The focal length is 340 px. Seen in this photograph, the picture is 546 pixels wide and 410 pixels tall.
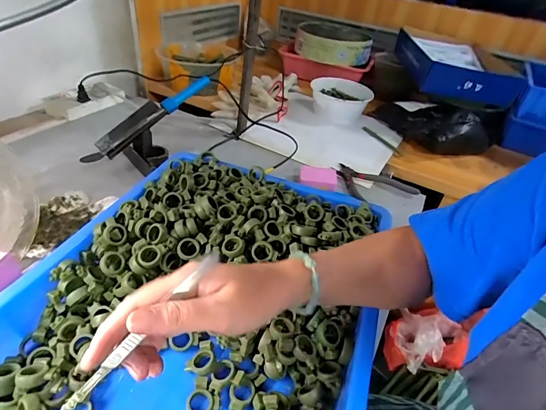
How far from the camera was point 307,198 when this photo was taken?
530mm

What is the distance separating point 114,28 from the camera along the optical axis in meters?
0.958

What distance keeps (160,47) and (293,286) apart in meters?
0.914

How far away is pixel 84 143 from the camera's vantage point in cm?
87.6

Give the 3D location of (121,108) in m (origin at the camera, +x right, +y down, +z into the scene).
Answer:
(-0.393, -0.252, 0.883)

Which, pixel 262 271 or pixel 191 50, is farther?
pixel 191 50

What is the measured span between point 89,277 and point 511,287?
42.1cm

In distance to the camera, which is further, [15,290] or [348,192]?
[348,192]

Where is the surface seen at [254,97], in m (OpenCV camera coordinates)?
(-0.051, -0.306, 0.964)

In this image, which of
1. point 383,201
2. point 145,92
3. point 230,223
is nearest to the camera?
point 230,223

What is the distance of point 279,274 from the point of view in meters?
0.279

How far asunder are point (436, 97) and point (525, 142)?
0.813ft

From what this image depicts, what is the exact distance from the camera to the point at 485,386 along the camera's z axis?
0.243m

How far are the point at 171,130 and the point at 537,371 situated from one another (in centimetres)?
84.0

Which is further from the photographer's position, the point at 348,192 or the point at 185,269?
the point at 348,192

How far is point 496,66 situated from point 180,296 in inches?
47.83

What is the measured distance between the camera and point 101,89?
2.896 feet

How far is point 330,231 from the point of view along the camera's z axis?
0.458 meters

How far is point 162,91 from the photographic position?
39.46 inches

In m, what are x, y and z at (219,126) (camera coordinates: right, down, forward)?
(-0.135, -0.201, 0.866)

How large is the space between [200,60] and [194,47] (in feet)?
0.132

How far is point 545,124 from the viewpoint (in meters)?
0.852

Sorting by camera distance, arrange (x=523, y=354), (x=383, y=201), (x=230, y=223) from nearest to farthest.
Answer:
1. (x=523, y=354)
2. (x=230, y=223)
3. (x=383, y=201)
